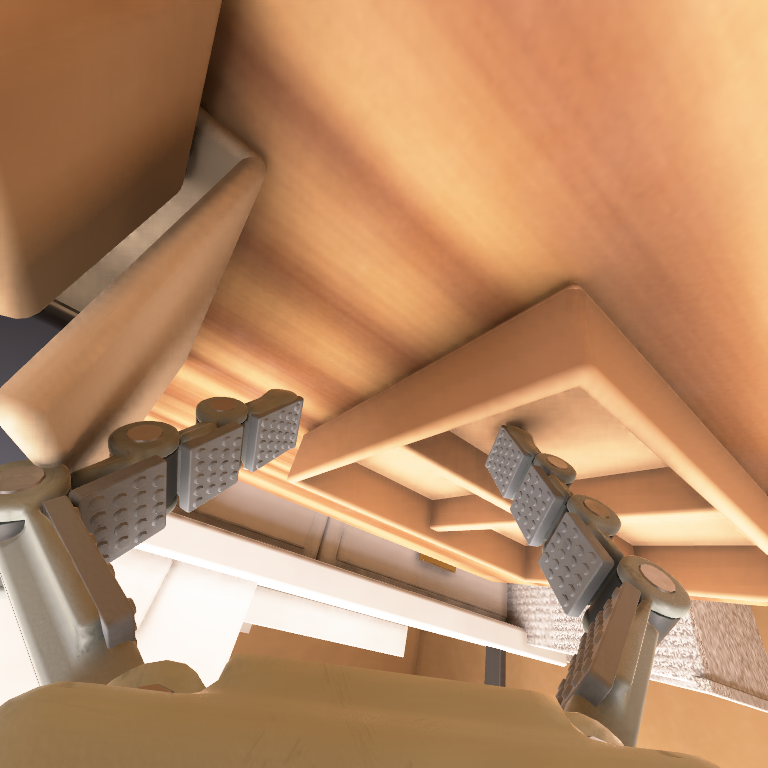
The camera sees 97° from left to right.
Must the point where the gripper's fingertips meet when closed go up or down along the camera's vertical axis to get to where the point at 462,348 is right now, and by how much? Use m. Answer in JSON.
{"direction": "up", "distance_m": 0.029}

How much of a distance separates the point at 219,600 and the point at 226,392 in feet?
2.495

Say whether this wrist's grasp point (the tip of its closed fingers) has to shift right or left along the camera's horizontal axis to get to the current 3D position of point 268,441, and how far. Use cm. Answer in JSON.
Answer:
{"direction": "left", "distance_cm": 3.6}

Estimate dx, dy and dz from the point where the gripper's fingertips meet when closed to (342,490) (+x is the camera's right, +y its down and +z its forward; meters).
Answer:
(-0.023, 0.053, 0.072)

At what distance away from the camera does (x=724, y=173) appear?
7.1 cm

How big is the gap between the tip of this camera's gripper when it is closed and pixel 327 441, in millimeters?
45

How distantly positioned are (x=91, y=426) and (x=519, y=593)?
1.398 m

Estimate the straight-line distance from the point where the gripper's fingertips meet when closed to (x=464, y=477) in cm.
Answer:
5.5

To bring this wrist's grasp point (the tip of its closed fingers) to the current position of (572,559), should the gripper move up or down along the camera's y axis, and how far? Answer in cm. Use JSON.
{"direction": "down", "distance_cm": 3.3}

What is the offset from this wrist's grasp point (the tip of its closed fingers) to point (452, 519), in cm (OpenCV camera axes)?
(5.2, 7.9, 9.0)

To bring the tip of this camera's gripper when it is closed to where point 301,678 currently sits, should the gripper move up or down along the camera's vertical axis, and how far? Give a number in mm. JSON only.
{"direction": "down", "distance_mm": 18}

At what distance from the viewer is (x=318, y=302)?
126 millimetres

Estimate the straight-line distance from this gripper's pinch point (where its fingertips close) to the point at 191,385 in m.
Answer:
0.128

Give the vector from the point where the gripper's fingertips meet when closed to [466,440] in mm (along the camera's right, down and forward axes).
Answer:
(47, 13, 26)

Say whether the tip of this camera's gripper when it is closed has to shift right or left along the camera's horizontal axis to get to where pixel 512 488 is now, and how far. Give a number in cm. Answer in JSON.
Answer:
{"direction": "right", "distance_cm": 5.6}

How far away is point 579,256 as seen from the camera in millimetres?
91

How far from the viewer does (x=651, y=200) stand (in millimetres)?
77

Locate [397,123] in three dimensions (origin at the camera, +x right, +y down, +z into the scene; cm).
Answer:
(0.3, -5.8, 7.6)

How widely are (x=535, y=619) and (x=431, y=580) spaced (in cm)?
37.9

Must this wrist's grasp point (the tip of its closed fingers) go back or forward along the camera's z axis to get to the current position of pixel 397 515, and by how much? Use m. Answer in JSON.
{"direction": "forward", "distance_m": 0.091}
